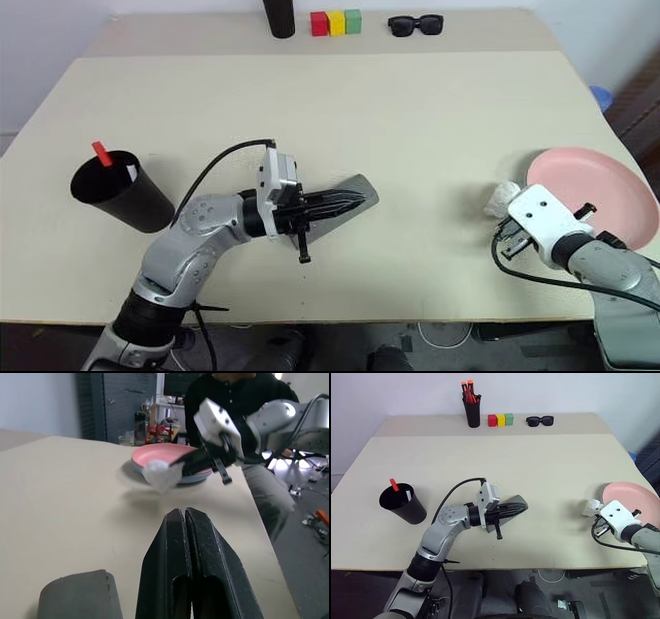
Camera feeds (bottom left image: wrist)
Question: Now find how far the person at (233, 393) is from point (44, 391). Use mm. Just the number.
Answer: 823

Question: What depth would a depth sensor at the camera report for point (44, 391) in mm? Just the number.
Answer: 847

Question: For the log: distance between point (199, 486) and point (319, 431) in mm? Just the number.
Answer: 213

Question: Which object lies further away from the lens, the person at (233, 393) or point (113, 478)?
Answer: person at (233, 393)

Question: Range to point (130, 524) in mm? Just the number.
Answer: 291

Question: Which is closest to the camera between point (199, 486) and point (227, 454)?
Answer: point (227, 454)

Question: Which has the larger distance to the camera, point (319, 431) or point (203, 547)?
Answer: point (319, 431)

